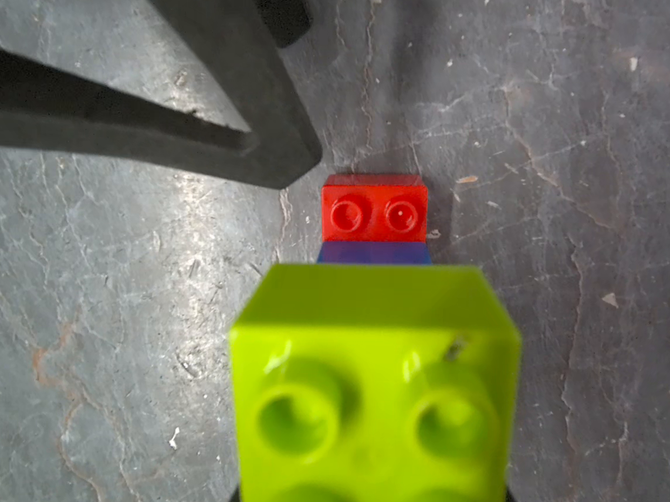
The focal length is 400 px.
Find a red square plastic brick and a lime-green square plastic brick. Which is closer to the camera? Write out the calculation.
Red square plastic brick: pixel (372, 206), depth ≈ 12.0 cm
Lime-green square plastic brick: pixel (376, 355), depth ≈ 5.2 cm
Comparison: 5.2 < 12.0
Closer: lime-green square plastic brick
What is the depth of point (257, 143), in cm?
8.2
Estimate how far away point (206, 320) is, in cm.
14.5
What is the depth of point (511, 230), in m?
0.140
